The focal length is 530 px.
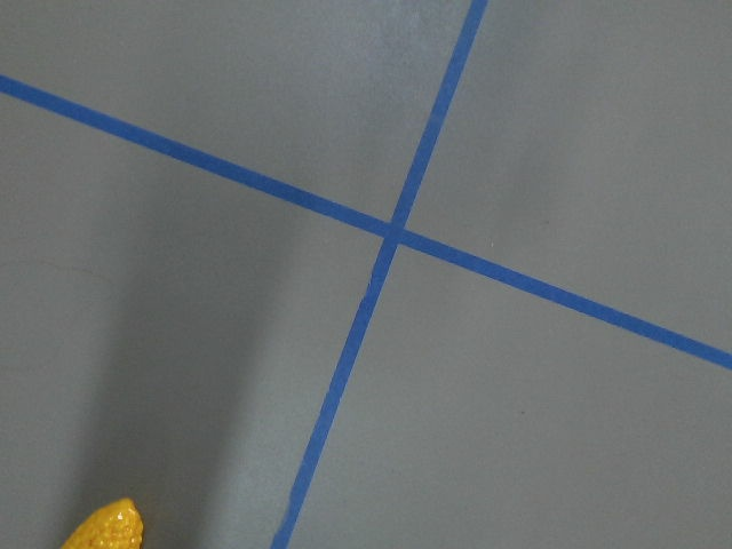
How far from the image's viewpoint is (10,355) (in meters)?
0.323

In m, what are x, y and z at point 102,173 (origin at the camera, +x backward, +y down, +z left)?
(-0.324, -0.061, 0.162)

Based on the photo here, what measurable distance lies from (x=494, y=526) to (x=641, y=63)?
1.060ft

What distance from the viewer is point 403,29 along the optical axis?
337mm

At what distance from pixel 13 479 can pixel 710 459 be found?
45.7 cm

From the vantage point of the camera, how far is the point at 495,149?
1.129ft

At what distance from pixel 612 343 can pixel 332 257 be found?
196mm

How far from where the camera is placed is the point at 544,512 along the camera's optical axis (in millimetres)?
352

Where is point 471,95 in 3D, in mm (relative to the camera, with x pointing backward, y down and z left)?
(-342, -115, -68)

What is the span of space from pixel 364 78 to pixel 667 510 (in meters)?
0.355

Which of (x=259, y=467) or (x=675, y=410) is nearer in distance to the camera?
(x=259, y=467)

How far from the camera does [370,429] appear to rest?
341 mm

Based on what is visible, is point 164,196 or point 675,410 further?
point 675,410

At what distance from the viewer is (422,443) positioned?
34.5 cm

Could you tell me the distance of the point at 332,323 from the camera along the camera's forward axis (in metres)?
0.338

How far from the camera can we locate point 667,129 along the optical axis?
0.353 metres

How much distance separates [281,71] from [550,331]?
9.52 inches

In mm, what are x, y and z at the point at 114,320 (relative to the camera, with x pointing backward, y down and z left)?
(-327, 30, 156)

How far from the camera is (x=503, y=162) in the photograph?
0.345 meters

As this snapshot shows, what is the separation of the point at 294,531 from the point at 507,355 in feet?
0.586
